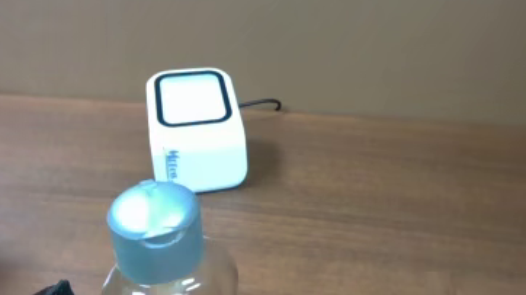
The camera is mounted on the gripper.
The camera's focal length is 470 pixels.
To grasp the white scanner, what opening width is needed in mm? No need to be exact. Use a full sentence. For the white scanner, the width is 86 mm.
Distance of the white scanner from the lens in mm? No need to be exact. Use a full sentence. The white scanner sits 469 mm from the camera.
